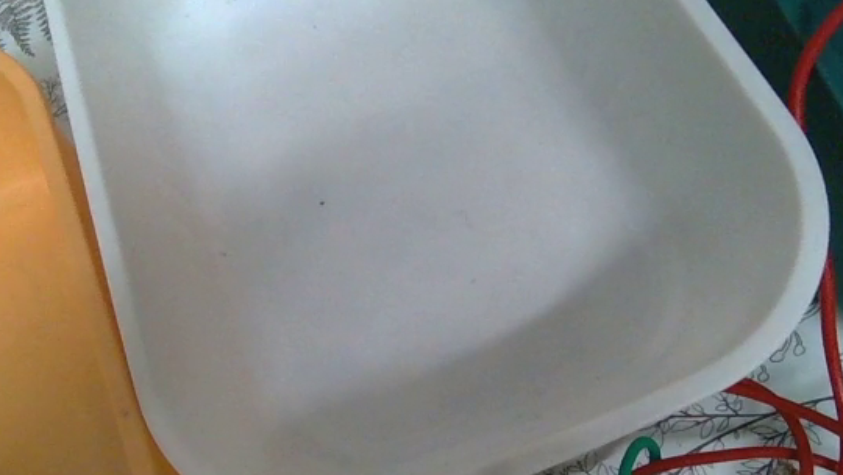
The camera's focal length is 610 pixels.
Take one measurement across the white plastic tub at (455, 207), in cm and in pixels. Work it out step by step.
Real size ~ 16.5 cm
Opposite edges: (103, 256), (778, 100)
Apparent size = sqrt((778 - 103)**2 + (256 - 100)**2) = 693 px
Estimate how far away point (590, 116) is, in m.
0.21
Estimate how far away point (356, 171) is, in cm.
22.2
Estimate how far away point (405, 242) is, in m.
0.21
